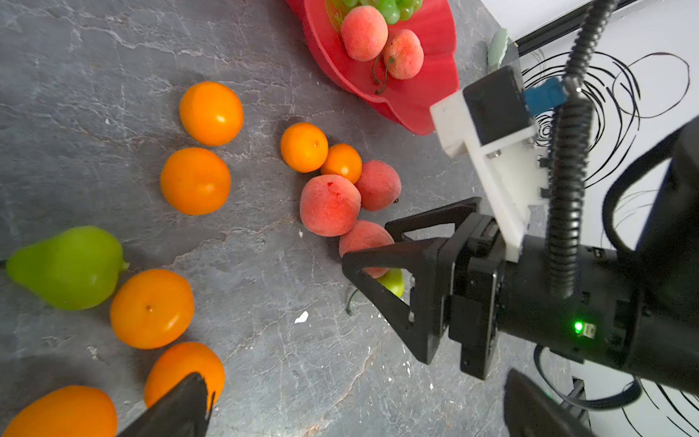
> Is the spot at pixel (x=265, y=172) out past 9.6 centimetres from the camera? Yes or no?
Yes.
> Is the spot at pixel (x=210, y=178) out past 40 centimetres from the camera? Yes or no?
No.
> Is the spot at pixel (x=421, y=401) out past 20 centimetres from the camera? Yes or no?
Yes.
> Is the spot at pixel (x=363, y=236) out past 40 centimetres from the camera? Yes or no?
No.
